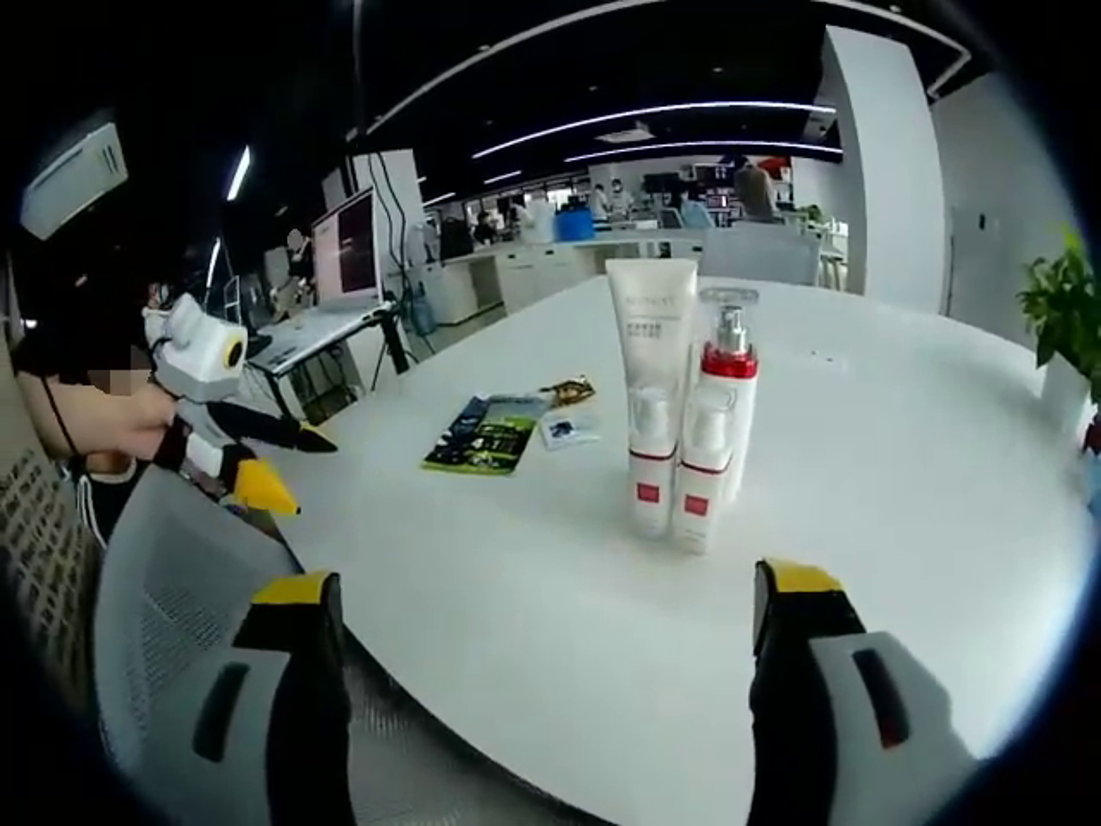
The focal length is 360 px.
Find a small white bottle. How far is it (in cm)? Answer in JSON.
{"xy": [651, 437], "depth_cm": 20.4}
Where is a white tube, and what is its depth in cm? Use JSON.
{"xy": [651, 288], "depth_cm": 21.4}
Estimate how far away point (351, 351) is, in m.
1.850
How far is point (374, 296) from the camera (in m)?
0.604
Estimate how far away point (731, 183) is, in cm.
347.7
